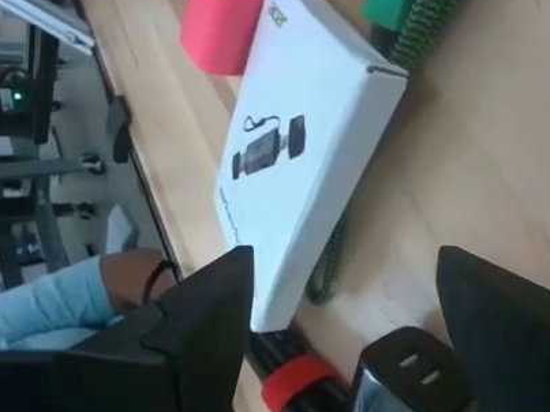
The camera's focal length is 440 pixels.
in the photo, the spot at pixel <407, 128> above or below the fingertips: above
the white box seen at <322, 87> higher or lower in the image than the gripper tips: higher
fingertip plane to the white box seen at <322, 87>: 40mm
